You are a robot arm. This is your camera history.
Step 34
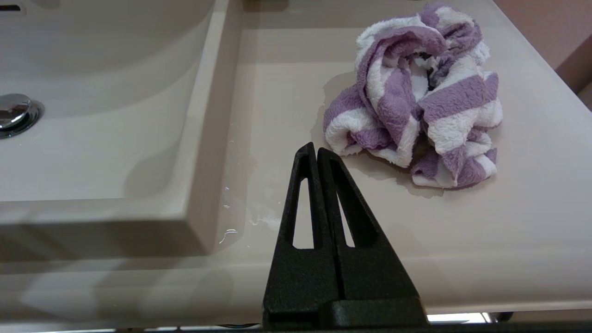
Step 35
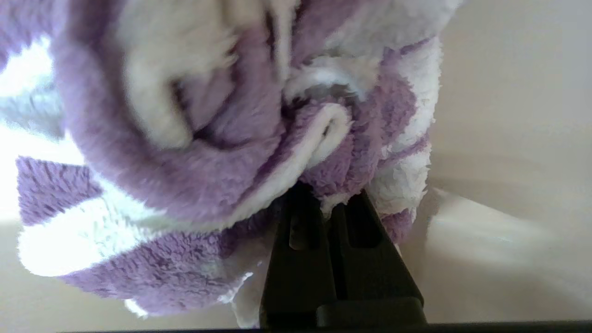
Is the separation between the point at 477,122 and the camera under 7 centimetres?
no

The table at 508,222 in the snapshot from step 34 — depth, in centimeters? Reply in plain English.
The depth is 22.4 centimetres.

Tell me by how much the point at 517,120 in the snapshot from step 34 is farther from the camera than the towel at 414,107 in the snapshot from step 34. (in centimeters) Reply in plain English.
The point at 517,120 in the snapshot from step 34 sits 5.0 centimetres further back.

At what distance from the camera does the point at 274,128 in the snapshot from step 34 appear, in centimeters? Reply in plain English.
Estimated at 29.1 centimetres.

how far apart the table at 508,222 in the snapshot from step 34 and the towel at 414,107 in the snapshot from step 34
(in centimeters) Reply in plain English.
Best guess: 11.3 centimetres.

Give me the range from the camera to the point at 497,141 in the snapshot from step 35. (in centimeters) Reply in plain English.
Roughly 15.7 centimetres.

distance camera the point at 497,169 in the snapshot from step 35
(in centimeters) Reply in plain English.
Close to 16.1 centimetres.

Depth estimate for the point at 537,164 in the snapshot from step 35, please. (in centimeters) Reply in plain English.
16.0 centimetres from the camera.

